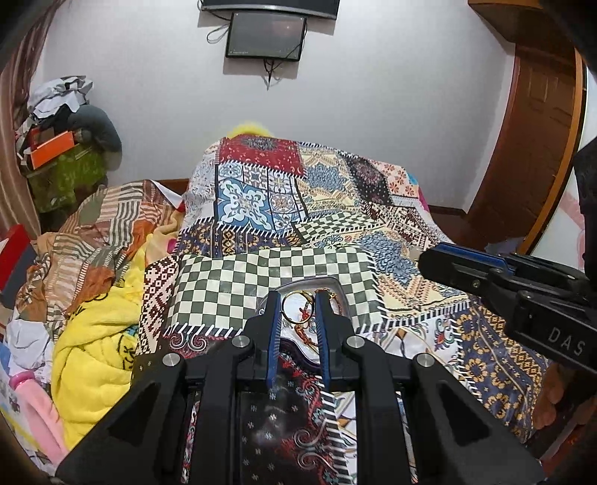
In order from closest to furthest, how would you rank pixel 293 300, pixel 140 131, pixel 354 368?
pixel 354 368 → pixel 293 300 → pixel 140 131

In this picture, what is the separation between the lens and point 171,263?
300 millimetres

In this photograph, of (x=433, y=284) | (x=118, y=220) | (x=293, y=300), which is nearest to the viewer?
(x=293, y=300)

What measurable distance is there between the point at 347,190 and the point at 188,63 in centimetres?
113.8

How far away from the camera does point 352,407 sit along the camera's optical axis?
0.175 m

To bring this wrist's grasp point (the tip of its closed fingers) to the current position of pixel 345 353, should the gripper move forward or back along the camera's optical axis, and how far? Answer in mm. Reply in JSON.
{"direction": "back", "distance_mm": 57}

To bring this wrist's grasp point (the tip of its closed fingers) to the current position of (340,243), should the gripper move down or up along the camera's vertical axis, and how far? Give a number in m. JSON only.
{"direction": "up", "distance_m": 0.030}

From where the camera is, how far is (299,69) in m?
1.029

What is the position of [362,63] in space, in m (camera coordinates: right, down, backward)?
(0.376, -1.053, -1.033)

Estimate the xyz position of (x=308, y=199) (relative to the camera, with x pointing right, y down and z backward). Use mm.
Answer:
(23, -100, -557)

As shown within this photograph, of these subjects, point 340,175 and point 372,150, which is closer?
point 340,175

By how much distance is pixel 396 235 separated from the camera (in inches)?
16.40

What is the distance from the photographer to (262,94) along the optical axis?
1092mm

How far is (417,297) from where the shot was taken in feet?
0.925

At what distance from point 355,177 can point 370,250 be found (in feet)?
1.314

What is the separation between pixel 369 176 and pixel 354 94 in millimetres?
843

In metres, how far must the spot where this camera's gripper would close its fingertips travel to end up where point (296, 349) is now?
0.098

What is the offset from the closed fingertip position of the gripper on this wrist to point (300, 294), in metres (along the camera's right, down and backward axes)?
(0.002, 0.025, -0.118)

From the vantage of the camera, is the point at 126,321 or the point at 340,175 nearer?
the point at 126,321

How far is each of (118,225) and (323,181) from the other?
0.686 m

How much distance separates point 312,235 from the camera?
0.448 metres

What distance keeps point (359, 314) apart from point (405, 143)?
1.578 metres

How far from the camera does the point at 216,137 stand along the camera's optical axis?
1.203m

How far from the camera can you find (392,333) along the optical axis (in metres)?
0.232

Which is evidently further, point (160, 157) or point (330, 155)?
point (160, 157)

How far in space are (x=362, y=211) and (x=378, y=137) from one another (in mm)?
1076

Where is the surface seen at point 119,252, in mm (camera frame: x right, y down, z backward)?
(-529, 38, -525)
